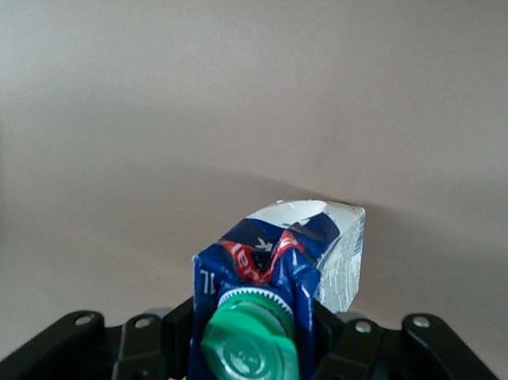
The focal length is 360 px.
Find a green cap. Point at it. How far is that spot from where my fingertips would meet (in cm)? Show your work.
Where the fingertips would meet: pixel (259, 293), depth ≈ 16.4 cm
Green cap: pixel (248, 347), depth ≈ 10.7 cm
Forward = object depth − fingertip depth = 10.7 − 16.4 = -5.7 cm
Right of the fingertips ≈ 0.1 cm
Down from the fingertips ≈ -0.4 cm
Straight-line distance = √(forward² + right² + down²) = √((-5.7)² + 0.1² + (-0.4)²) = 5.7 cm
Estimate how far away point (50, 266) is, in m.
0.412
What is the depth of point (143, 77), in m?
0.346
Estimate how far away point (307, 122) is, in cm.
30.8
